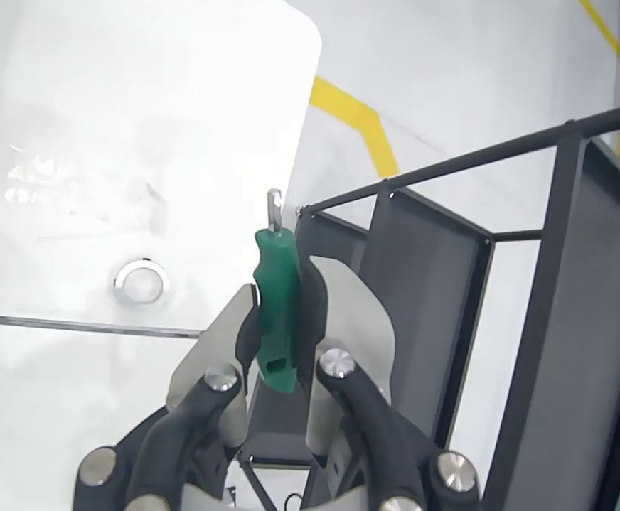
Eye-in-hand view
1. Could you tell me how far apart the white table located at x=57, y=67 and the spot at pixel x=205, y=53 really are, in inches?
It comes to 5.2 inches.
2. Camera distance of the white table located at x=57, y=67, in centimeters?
About 28.1 centimeters.
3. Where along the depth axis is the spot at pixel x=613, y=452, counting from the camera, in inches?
I'd say 20.3 inches.
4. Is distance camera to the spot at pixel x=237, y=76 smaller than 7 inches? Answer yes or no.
no
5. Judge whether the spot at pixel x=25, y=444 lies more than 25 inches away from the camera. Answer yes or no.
no
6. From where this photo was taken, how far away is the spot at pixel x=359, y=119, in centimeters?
Estimated at 119.7 centimeters.
